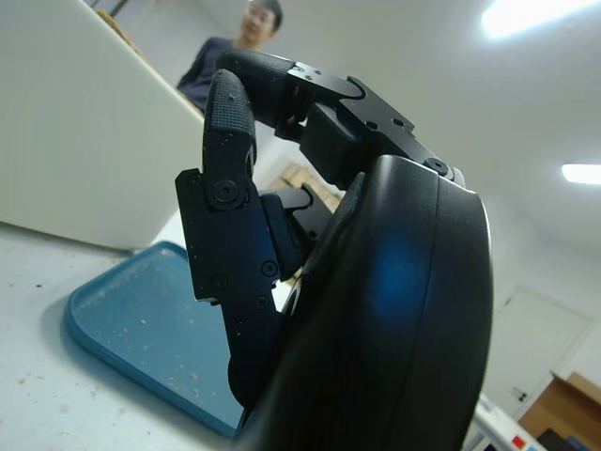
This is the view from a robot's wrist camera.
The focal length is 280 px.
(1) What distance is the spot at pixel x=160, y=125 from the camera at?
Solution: The distance from the camera to the spot at pixel x=160, y=125 is 26.2 centimeters.
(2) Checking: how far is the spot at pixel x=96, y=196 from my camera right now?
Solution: From the lens, the spot at pixel x=96, y=196 is about 25.7 centimeters away.
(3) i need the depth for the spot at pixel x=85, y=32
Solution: The camera sees the spot at pixel x=85, y=32 at a depth of 18.2 centimeters.
